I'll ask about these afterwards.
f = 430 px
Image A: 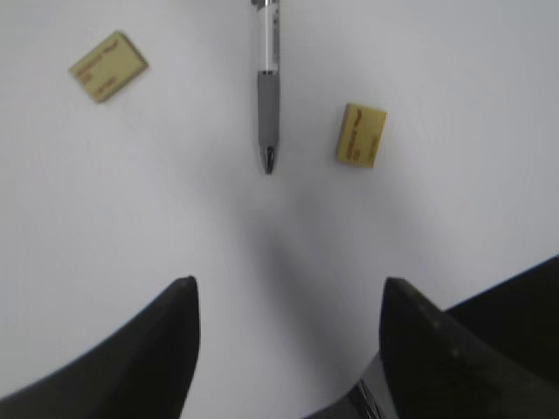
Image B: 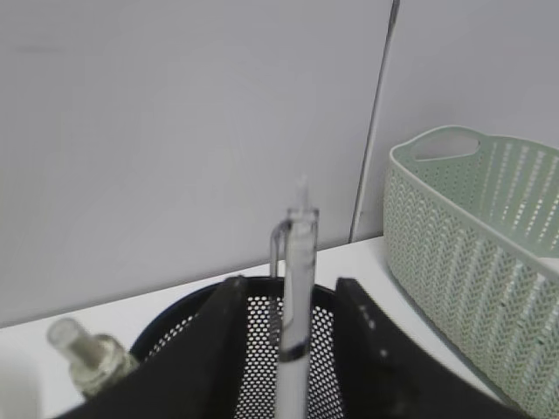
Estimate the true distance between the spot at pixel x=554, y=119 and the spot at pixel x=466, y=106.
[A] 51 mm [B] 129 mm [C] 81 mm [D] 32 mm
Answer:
B
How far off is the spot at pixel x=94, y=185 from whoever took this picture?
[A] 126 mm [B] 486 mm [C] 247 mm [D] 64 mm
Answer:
C
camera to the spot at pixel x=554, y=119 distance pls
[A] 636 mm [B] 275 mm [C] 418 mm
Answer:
C
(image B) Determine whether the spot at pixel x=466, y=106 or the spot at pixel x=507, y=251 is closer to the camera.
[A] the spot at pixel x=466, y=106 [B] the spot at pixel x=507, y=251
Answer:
B
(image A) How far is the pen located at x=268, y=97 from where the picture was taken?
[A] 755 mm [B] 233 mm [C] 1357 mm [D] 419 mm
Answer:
B
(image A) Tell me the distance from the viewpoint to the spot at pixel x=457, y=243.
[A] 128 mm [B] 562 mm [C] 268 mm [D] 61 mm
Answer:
C
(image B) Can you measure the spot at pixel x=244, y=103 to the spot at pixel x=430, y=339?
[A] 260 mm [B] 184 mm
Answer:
B
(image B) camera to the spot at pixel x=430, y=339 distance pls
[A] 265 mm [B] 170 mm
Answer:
A
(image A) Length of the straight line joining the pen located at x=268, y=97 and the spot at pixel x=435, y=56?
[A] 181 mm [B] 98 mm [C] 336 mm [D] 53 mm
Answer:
B
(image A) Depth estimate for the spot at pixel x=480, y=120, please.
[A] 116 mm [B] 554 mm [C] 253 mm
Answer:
C
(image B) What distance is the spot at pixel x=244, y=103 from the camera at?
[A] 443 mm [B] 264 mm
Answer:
B
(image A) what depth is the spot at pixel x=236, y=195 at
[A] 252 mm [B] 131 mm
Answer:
A
